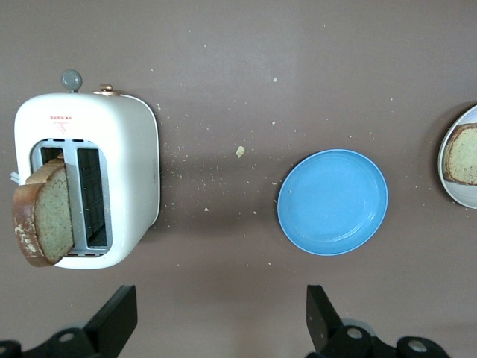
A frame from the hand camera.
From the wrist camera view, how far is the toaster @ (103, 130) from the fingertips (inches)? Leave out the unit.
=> 9.9
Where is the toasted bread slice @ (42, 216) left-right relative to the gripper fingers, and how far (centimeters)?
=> left: 19.7
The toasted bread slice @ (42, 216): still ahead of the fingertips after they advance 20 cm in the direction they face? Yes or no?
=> No
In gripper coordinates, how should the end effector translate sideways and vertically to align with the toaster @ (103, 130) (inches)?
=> left: 5.8 and up: 4.2
